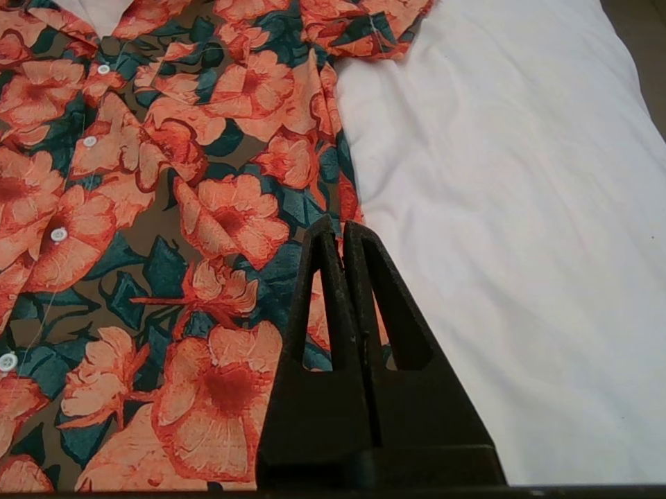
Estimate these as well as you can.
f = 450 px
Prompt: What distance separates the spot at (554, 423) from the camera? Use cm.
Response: Approx. 27.1cm.

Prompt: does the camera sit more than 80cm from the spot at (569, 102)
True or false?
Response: False.

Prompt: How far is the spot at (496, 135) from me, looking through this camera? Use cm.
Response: Approx. 39.5cm.

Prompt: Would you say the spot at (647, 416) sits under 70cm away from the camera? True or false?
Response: True.

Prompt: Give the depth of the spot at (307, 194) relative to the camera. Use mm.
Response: Approx. 371mm.

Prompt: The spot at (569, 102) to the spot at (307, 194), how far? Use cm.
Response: Approx. 26.0cm.

